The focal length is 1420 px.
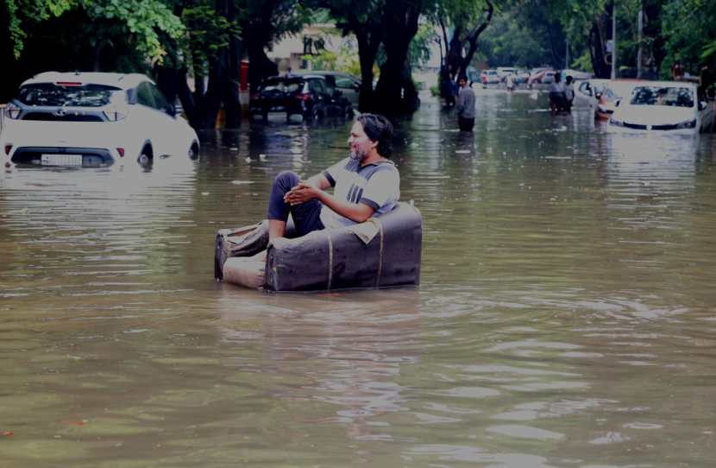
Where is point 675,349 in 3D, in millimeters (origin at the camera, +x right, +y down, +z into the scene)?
(1621, 587, 7223)

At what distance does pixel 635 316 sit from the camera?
820 centimetres

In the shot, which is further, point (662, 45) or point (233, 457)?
point (662, 45)

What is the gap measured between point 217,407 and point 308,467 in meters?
0.94

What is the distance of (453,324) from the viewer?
7.90 metres

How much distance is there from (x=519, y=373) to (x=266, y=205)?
8672 mm

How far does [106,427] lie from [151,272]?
4367 mm

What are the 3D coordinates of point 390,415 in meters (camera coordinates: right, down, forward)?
(0.13, 0.73, 5.68)

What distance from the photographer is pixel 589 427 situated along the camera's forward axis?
217 inches

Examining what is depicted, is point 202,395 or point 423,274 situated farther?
point 423,274

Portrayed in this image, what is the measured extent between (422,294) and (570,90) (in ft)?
135

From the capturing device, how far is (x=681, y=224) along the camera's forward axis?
13.2 metres

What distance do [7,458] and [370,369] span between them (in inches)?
80.1

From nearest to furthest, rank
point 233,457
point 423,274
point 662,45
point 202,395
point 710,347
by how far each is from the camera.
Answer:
1. point 233,457
2. point 202,395
3. point 710,347
4. point 423,274
5. point 662,45

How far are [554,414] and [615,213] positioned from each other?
8.69 m

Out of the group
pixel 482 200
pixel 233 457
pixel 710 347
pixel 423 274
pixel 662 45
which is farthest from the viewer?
pixel 662 45

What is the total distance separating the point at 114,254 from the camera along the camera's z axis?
10734 millimetres

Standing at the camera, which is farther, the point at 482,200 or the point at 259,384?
the point at 482,200

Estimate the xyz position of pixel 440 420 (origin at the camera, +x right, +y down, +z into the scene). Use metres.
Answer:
(0.33, 0.74, 5.63)

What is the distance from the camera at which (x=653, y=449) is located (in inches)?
206

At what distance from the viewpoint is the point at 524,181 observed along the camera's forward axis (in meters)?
18.5

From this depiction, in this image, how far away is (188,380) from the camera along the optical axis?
20.8ft

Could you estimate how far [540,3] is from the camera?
210 feet
